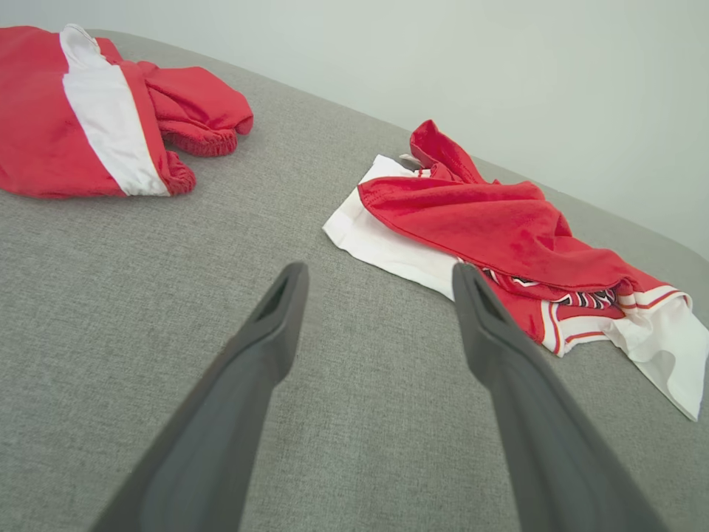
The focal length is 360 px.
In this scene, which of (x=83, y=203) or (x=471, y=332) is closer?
(x=471, y=332)

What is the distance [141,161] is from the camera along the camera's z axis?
21.4cm

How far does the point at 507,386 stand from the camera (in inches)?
2.73

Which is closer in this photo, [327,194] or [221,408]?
[221,408]

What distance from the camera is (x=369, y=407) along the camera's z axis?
7.92 inches

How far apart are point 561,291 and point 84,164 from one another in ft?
1.13

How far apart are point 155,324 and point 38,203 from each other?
107 millimetres

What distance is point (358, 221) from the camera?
279 mm

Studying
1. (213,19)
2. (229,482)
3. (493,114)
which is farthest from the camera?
(493,114)

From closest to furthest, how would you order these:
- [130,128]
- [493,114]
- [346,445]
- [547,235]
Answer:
1. [346,445]
2. [130,128]
3. [547,235]
4. [493,114]

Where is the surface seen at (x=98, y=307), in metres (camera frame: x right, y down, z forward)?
(-0.131, 0.021, 0.187)

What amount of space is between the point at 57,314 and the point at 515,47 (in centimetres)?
61.7

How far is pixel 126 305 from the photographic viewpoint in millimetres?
192

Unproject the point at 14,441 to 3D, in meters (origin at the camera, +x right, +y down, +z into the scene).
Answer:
(-0.143, 0.074, 0.151)

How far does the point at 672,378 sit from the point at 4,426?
1.379 feet

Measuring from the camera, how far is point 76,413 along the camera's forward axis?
0.16 meters

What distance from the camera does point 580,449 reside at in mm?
55

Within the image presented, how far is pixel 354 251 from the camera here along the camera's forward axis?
25.8cm

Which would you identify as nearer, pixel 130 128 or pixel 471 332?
pixel 471 332

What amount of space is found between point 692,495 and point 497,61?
1.826ft

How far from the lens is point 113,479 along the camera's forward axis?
15.6cm

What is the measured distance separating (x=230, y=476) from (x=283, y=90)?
0.43 metres

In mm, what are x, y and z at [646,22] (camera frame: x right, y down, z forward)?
(417, -348, 466)
